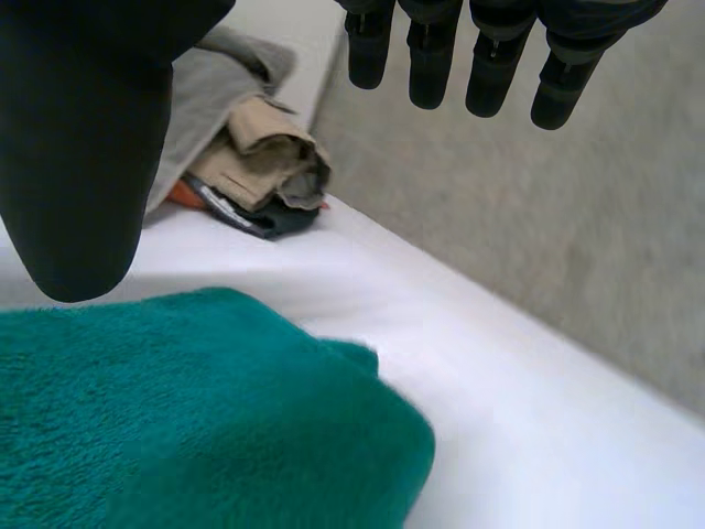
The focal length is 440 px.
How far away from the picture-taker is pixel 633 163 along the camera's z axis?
55.8cm

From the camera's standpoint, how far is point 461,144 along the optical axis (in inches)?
28.23

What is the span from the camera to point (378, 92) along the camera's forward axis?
2.706ft

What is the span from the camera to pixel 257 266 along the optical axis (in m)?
0.446

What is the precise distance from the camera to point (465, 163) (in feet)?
2.341

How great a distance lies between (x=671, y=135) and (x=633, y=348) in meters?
0.274

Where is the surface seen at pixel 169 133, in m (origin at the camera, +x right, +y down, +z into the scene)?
(-0.215, -0.152, 0.517)

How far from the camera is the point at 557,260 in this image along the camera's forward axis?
0.622m

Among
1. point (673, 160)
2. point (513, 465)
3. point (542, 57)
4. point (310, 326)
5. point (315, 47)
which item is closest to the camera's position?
point (513, 465)

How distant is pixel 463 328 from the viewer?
499 mm

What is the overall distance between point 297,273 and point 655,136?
0.480 m

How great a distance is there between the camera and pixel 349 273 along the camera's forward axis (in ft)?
1.706

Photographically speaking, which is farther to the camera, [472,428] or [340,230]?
[340,230]

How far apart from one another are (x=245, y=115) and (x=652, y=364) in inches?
23.70

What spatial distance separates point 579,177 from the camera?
0.600 meters

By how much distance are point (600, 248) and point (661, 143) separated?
0.147 metres

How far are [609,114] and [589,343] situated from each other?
0.311m

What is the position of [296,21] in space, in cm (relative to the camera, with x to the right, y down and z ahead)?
(-9.6, -44.3, 79.7)

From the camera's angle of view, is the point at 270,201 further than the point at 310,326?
Yes

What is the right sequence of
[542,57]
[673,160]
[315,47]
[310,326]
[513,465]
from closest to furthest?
1. [513,465]
2. [310,326]
3. [673,160]
4. [542,57]
5. [315,47]

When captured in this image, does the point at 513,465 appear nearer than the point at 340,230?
Yes

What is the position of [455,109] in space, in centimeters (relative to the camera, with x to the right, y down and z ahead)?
(17.8, -25.2, 72.1)

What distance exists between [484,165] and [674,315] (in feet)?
1.083
